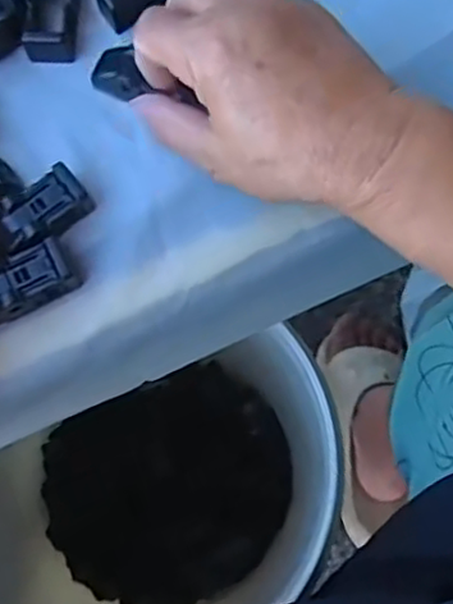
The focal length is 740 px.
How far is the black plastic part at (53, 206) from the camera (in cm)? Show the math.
Edges: (11, 246), (84, 187)
Real span ≈ 4.2 cm
Span in pixels = sqrt((84 - 11)^2 + (246 - 187)^2) = 94 px
Distance = focal length * real span / span in pixels = 740 * 4.2 / 94 = 33.1 cm
